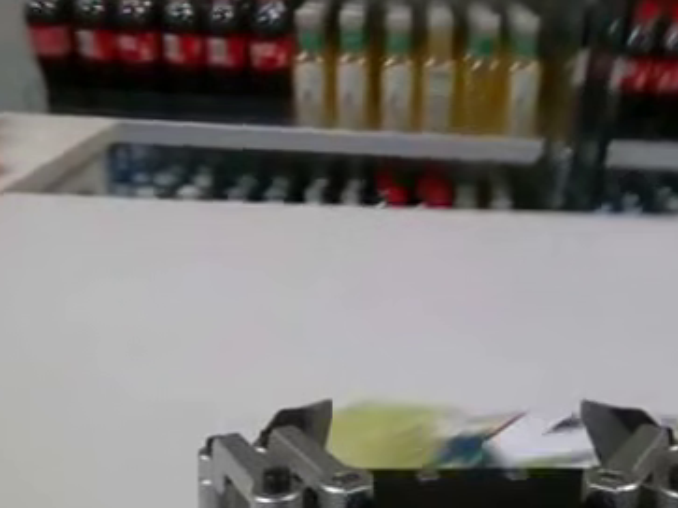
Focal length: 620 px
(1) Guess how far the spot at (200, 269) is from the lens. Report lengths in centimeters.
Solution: 48 centimeters
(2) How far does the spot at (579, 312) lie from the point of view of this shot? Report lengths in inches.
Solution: 17 inches
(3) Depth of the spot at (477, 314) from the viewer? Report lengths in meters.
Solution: 0.42 meters
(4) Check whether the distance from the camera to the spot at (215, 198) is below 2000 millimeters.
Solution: Yes
